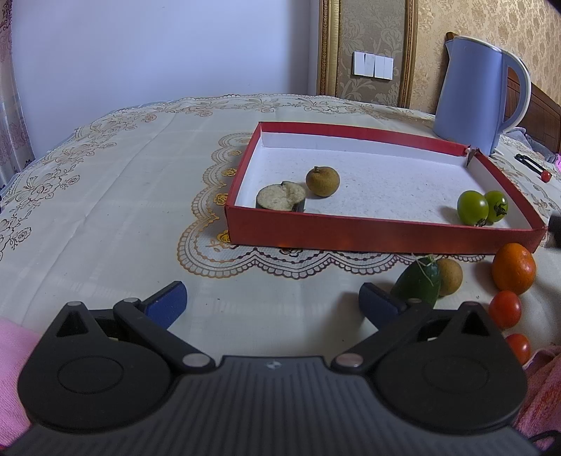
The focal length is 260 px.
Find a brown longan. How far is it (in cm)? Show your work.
Position in the image: (322, 181)
Opposite edges: (305, 182), (339, 182)
Size in the image = 339 − 305 = 34 px
Actual size ≈ 3.0 cm
Distance = focal length × actual size / size in the image = 260 × 3.0 / 34 = 22.9 cm
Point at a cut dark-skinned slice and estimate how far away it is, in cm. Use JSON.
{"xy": [281, 197], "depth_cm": 17.3}
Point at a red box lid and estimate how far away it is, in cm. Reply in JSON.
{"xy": [350, 242], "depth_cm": 17.1}
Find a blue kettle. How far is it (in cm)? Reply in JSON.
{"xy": [473, 91], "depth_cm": 32.8}
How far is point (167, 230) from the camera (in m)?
0.20
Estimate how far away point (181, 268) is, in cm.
16.6
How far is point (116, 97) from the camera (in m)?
0.74
